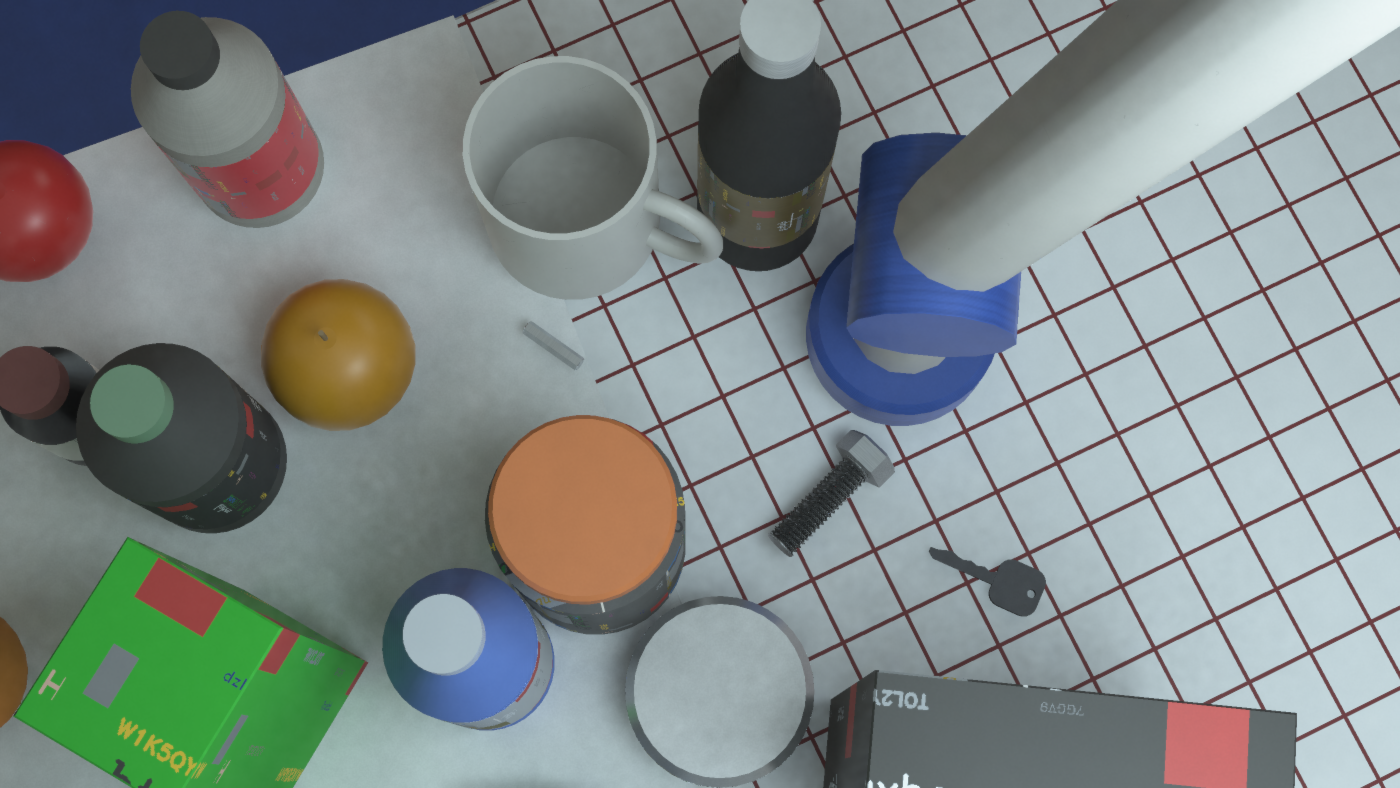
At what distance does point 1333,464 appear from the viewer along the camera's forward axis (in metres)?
0.90

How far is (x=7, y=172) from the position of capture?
0.86m

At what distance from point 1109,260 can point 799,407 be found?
169mm

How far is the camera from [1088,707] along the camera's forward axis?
65.9 cm

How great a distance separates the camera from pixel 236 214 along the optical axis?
35.26 inches

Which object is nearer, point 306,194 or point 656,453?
point 656,453

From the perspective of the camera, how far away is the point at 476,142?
839 millimetres

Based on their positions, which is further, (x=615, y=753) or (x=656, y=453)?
(x=615, y=753)

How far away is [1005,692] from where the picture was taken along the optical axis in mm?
660

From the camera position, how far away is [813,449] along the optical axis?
89.6 centimetres

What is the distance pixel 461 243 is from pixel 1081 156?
409 mm

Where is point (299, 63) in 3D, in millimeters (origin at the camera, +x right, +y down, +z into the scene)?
(-397, -328, 1857)

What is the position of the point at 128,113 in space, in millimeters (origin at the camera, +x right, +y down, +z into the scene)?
(-563, -276, 1845)

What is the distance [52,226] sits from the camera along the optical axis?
864 mm

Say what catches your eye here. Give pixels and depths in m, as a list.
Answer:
- can (719, 691): 0.836 m

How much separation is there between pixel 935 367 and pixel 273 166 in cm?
31.8

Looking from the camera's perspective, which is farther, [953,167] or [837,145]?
[837,145]

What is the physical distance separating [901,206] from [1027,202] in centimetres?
11.0
